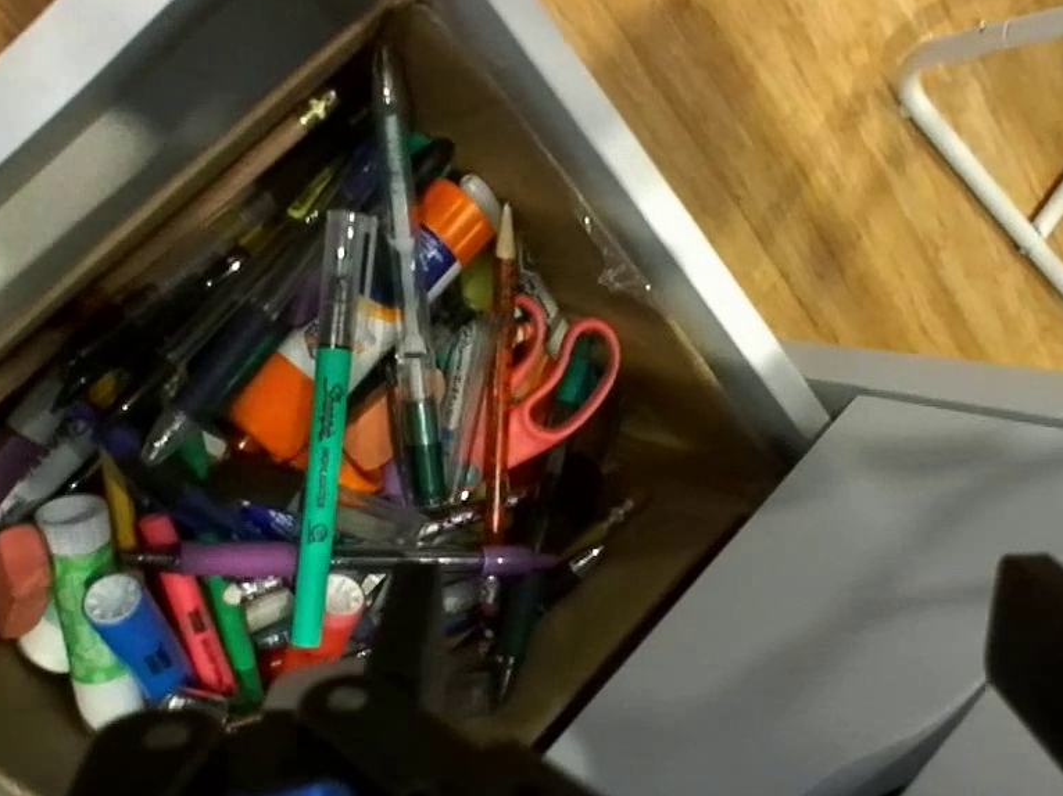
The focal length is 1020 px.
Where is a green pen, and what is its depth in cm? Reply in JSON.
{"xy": [349, 228], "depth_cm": 30.2}
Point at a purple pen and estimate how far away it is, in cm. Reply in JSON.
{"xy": [237, 560], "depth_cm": 30.4}
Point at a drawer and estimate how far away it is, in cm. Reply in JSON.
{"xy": [207, 75], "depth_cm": 35.2}
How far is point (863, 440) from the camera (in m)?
0.307
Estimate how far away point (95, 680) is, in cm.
31.3
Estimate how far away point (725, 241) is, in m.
0.832
